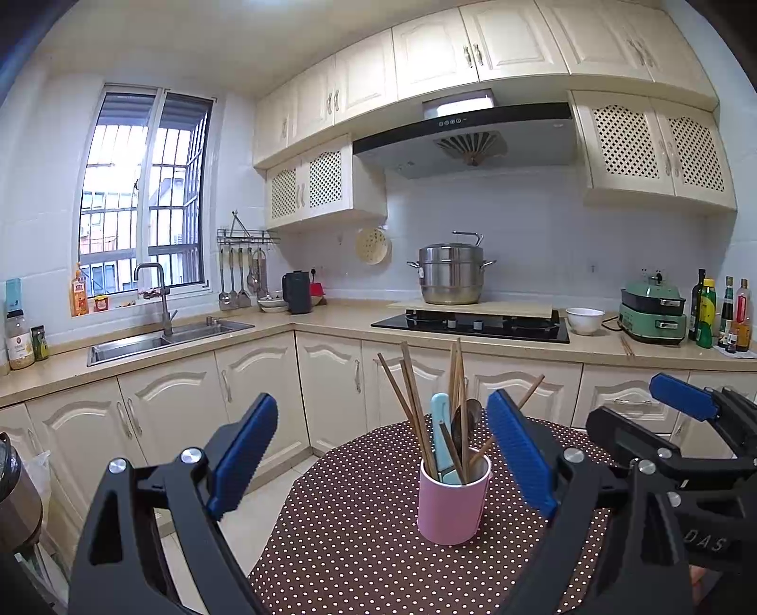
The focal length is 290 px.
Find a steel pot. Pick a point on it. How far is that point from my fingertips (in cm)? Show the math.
Where the fingertips would meet: pixel (380, 393), depth ≈ 13.1 cm
Steel pot: pixel (450, 270), depth ≈ 111.7 cm
Ahead = object depth - fingertip depth = 111.7 - 13.1 = 98.6 cm
Right of the fingertips ≈ 27.6 cm
Down from the fingertips ≈ -21.9 cm
Straight-line distance = sqrt(ahead^2 + right^2 + down^2) = sqrt(98.6^2 + 27.6^2 + (-21.9)^2) = 104.7 cm
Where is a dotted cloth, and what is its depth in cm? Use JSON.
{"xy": [345, 547], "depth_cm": 27.4}
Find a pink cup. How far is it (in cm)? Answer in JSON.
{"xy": [450, 511], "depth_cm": 26.0}
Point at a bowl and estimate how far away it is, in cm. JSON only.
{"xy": [585, 321], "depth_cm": 82.3}
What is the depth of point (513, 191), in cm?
122.4
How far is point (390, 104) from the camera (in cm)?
103.5
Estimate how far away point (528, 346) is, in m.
0.81
